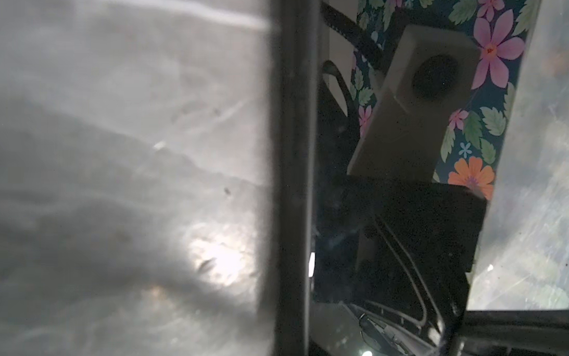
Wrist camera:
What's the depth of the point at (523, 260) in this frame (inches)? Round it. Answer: 8 inches
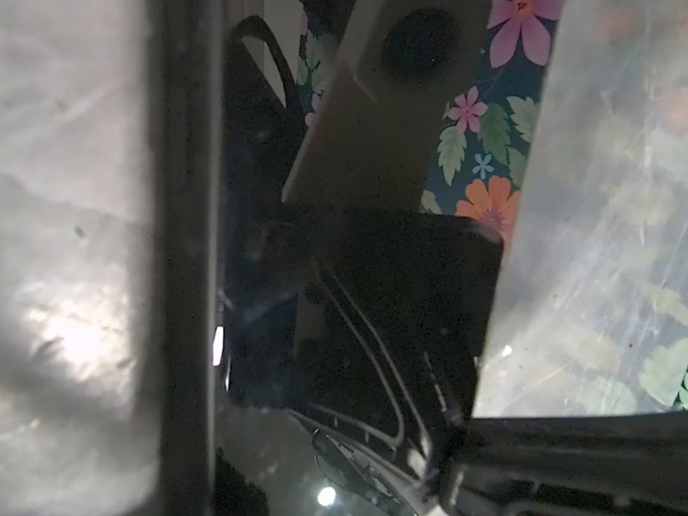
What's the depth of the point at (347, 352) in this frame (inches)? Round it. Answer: 4 inches
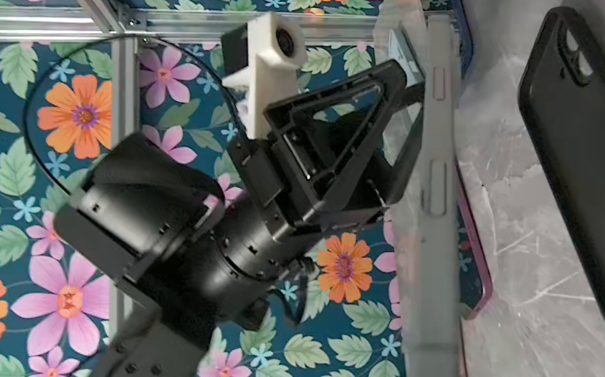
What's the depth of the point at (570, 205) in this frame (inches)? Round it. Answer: 9 inches
